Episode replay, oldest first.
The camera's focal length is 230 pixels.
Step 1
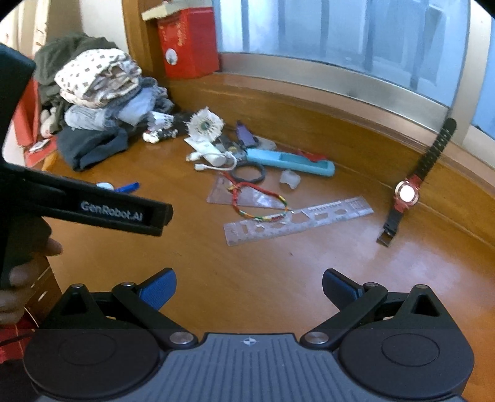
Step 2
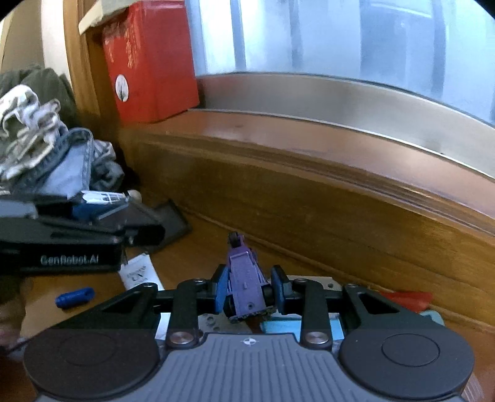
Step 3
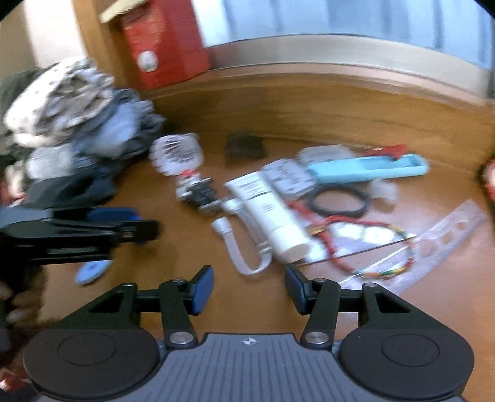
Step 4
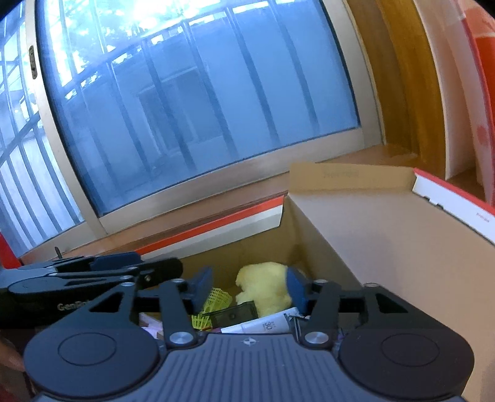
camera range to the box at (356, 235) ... 20 cm
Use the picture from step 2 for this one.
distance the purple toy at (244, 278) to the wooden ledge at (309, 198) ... 8 cm
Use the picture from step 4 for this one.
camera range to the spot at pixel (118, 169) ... 46 cm
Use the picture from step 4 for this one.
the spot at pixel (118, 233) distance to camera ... 49 cm
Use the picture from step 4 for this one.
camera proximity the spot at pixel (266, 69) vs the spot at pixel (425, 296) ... the spot at pixel (425, 296)
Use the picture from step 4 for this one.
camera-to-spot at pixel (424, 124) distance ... 32 cm
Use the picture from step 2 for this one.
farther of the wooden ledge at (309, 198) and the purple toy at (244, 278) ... the wooden ledge
